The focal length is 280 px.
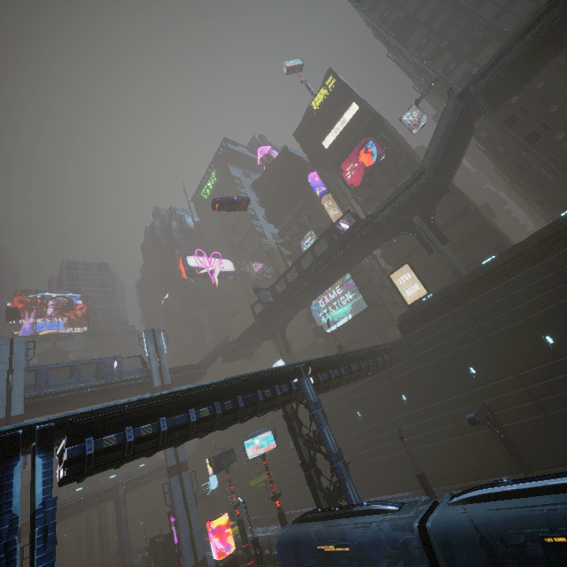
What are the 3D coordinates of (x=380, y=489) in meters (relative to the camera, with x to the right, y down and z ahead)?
(9.64, 20.47, 28.17)

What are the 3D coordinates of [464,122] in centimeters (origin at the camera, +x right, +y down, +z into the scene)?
(1678, -1489, 2625)

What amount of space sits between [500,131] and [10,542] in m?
45.8

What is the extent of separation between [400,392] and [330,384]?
10.8m

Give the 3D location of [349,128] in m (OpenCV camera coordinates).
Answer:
(10.63, -25.04, 45.66)

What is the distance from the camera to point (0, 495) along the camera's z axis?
28.5 feet

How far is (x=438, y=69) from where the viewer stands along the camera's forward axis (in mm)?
34312

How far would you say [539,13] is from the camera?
68.0ft

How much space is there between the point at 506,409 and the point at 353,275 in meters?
25.4

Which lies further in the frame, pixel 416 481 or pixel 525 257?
pixel 416 481

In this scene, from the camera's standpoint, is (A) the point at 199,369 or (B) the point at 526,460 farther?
(A) the point at 199,369

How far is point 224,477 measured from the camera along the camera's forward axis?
48312 mm

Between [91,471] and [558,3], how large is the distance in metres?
39.7

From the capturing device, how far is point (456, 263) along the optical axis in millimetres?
27609

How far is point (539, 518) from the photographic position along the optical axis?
15.0 metres

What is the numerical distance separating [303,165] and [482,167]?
2115 inches

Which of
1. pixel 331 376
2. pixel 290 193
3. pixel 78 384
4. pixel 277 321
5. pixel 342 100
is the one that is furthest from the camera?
pixel 290 193

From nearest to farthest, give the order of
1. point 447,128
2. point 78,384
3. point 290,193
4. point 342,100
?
1. point 447,128
2. point 78,384
3. point 342,100
4. point 290,193

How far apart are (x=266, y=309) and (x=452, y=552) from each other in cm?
3496

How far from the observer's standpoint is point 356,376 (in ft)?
76.1

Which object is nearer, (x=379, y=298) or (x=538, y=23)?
(x=538, y=23)

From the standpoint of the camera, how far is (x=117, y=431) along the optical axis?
11.6 meters

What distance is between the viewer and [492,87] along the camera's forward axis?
23844mm
